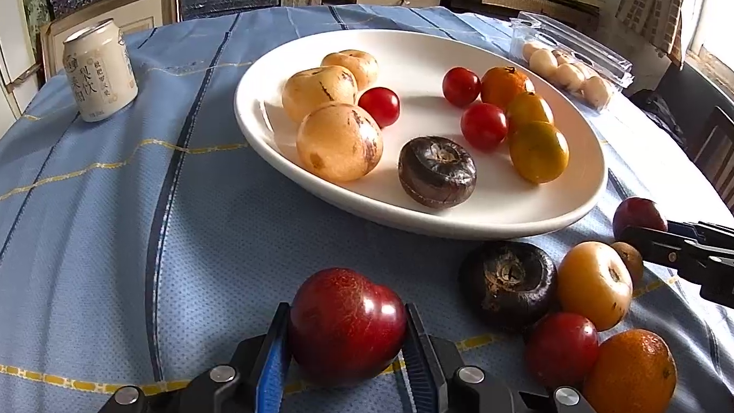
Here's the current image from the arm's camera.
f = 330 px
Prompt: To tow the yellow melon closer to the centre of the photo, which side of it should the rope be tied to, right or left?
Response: left

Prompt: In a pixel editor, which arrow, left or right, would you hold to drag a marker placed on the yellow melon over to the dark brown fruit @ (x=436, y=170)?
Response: left

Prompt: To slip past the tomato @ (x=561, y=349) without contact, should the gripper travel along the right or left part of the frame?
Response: left

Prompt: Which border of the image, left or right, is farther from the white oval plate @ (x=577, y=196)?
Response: left

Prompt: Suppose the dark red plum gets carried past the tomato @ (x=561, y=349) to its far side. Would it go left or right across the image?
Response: right

